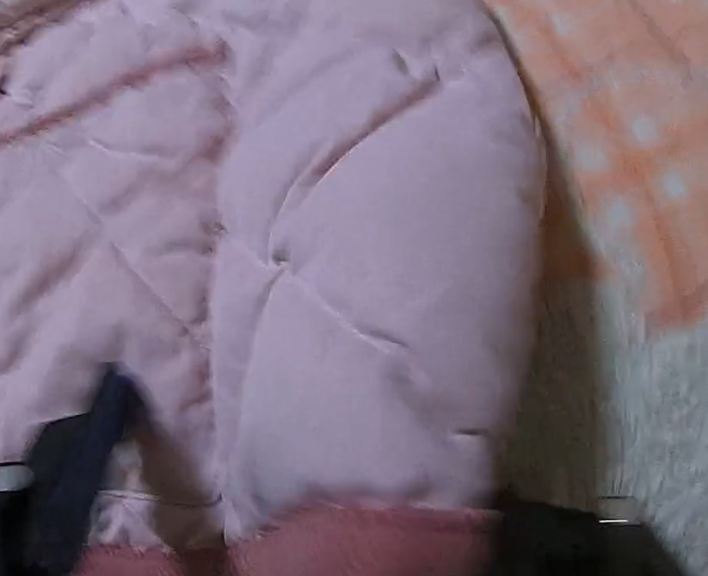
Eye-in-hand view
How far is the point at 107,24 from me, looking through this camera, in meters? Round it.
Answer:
0.24 m, roughly.
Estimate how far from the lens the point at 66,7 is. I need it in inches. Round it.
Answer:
About 12 in.
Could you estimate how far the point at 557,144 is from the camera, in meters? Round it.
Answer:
It's about 0.15 m away.
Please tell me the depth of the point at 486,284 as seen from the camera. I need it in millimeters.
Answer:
That's 95 mm.
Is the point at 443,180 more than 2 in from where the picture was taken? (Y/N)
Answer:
Y
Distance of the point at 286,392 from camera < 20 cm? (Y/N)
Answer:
Y
